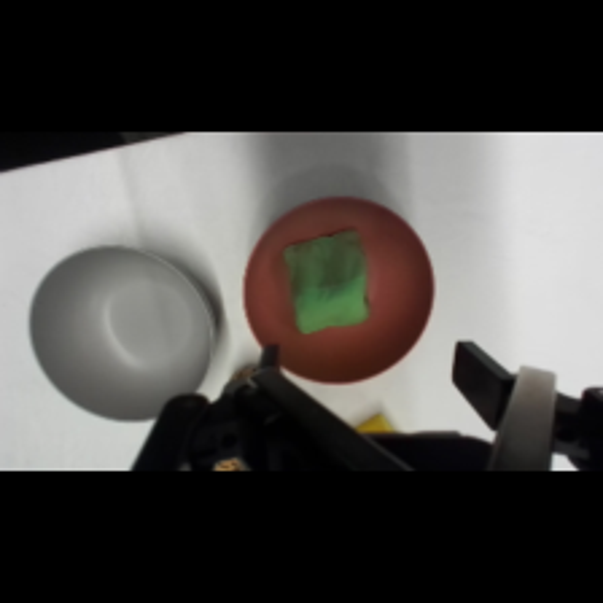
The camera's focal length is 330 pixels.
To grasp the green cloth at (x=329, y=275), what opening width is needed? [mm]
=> Looks like 74 mm.
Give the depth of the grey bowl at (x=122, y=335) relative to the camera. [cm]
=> Depth: 36.1 cm.
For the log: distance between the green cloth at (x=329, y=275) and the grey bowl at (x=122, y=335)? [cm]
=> Roughly 23.9 cm.
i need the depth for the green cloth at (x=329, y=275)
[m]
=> 0.319 m from the camera.
